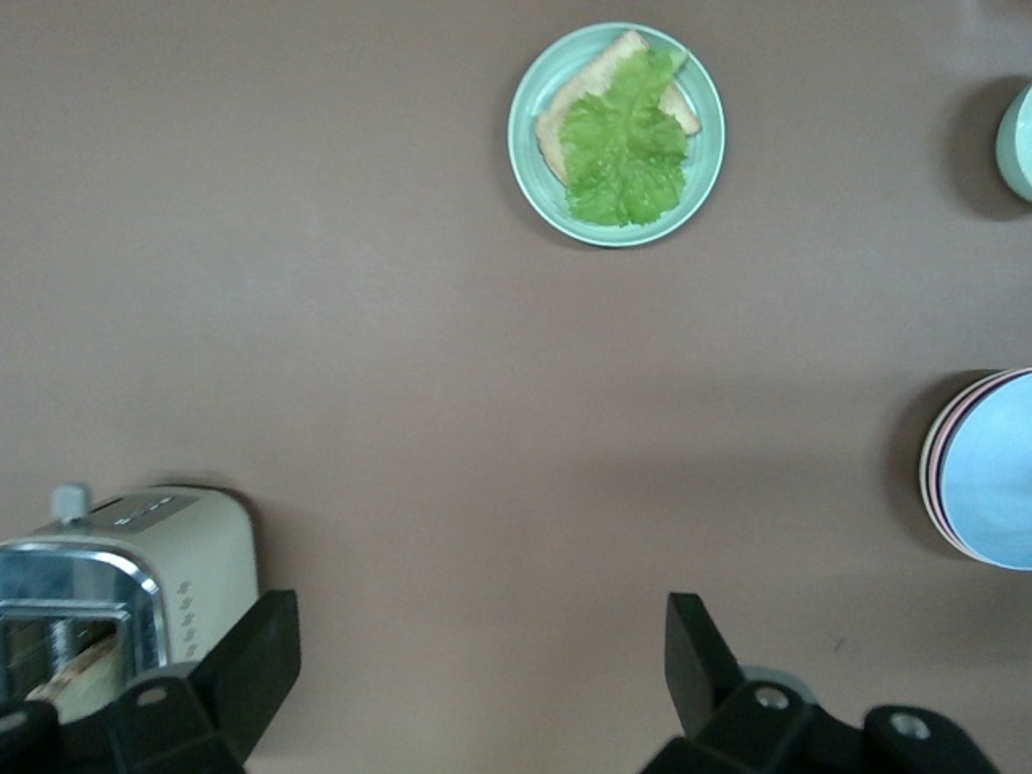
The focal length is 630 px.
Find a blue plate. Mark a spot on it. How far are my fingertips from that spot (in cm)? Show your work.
Where the fingertips would meet: at (481, 630), depth ≈ 16.4 cm
Blue plate: at (571, 52), depth ≈ 56.6 cm
Ahead = object depth - fingertip depth = 56.6 - 16.4 = 40.2 cm
Right of the fingertips ≈ 5.6 cm
Down from the fingertips ≈ -37.4 cm
Straight-line distance = √(ahead² + right² + down²) = √(40.2² + 5.6² + (-37.4)²) = 55.2 cm
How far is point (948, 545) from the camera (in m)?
0.639
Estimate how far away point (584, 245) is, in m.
0.602
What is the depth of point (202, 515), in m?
0.561
